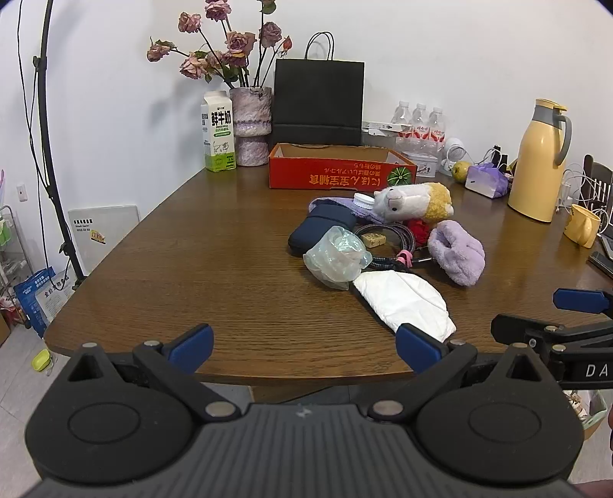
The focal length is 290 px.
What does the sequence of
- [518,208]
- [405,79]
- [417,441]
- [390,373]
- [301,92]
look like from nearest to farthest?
[417,441] < [390,373] < [518,208] < [301,92] < [405,79]

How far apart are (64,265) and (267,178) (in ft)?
4.139

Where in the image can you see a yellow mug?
(582, 225)

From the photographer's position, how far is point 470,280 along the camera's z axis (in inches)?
11.53

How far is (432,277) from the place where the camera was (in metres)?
0.331

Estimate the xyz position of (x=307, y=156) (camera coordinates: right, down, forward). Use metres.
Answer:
(0.008, -0.283, 0.789)

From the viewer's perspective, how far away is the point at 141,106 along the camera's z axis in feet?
2.604

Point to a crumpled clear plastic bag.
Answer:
[337, 257]

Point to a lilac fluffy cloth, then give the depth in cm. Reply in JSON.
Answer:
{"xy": [458, 253], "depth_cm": 28.7}

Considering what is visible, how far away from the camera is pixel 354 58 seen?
2.429ft

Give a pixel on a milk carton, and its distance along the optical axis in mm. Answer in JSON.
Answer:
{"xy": [218, 132], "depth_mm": 715}

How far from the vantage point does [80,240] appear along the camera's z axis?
1.041 m

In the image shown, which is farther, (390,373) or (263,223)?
(263,223)

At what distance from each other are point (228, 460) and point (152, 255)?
0.382 m

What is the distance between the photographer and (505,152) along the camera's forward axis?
0.864 meters

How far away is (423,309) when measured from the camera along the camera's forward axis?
26.1 centimetres

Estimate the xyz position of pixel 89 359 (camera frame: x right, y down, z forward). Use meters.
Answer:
(-0.070, 0.034, 0.069)

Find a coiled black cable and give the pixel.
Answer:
[387,248]

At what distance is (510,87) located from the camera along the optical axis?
0.729 m

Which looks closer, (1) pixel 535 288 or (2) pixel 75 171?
(1) pixel 535 288

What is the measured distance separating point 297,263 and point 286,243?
2.20 inches

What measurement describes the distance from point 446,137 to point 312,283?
85.4cm

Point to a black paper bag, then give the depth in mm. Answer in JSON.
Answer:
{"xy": [318, 101], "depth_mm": 722}
